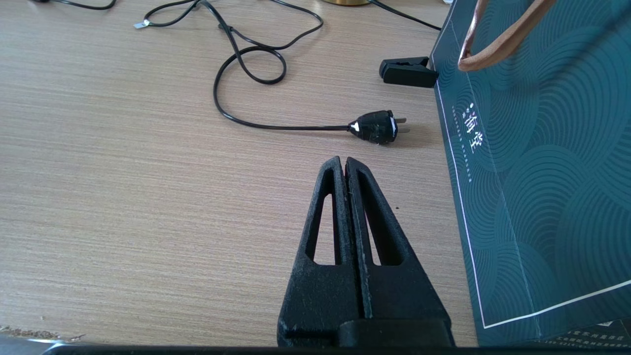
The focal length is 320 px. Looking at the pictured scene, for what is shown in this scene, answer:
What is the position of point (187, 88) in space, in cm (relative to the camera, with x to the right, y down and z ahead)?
(-11.5, -8.0, 28.0)

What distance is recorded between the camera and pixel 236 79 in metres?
0.288

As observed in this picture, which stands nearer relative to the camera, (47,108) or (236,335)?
(236,335)

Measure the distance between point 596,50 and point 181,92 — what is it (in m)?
0.278

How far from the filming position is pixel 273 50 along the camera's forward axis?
1.006ft

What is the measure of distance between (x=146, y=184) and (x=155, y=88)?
0.324 feet

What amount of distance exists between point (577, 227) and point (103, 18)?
438mm

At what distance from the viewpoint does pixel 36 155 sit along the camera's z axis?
243 millimetres

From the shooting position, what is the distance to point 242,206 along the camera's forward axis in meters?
0.225

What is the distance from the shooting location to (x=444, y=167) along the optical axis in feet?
0.824

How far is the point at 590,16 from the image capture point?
14.1cm

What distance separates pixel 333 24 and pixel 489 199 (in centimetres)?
23.9

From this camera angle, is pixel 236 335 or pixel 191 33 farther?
pixel 191 33

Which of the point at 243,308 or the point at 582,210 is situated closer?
the point at 582,210

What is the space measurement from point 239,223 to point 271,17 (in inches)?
9.39

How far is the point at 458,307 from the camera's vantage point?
202 mm

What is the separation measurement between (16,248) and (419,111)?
31.3 centimetres

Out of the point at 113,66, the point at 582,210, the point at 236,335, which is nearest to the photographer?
the point at 582,210

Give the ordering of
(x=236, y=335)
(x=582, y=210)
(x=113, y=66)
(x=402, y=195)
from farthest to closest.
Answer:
(x=113, y=66), (x=402, y=195), (x=236, y=335), (x=582, y=210)

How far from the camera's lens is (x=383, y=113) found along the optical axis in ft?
0.815

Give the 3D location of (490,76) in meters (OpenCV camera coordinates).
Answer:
(0.115, -0.068, 0.211)

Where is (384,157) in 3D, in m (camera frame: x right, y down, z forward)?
(0.053, -0.017, 0.251)

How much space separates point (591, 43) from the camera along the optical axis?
0.454 ft
